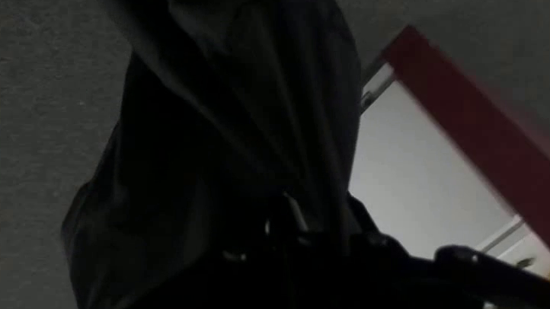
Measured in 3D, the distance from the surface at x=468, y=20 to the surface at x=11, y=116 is 1.79 m.
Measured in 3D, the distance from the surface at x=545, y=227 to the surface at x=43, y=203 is 1.75 m.
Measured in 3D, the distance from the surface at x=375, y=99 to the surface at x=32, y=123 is 1.30 m.
